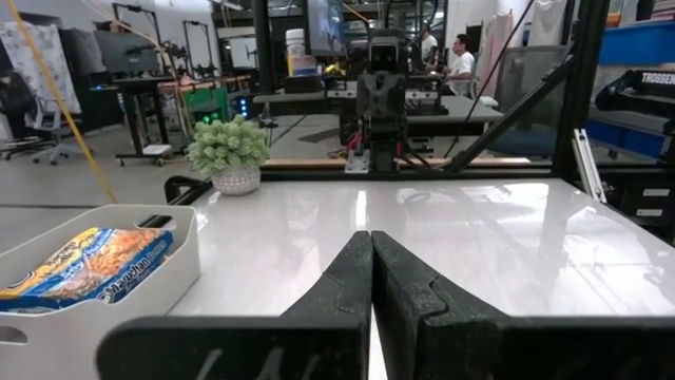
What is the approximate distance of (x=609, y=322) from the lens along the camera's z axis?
0.035 meters

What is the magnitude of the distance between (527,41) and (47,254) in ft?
15.453

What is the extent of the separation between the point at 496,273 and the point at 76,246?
1.494 ft

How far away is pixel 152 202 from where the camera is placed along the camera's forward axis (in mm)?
2894

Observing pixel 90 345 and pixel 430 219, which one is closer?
pixel 90 345

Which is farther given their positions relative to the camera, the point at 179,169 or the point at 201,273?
the point at 179,169

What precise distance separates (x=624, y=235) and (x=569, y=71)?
320mm

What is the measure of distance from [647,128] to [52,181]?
5051 mm

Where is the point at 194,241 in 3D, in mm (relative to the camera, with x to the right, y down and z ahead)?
(-167, 55, 392)

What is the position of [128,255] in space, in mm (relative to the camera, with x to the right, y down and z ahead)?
(-207, 62, 332)

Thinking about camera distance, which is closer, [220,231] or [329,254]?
[329,254]

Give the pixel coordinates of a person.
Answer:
(461, 58)

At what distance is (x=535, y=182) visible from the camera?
67.0cm

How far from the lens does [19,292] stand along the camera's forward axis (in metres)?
0.292

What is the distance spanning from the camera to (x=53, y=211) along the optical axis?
2.779 metres

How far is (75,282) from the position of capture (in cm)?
30.0

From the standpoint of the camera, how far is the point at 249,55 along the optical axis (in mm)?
5021

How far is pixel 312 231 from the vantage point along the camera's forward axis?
512 millimetres
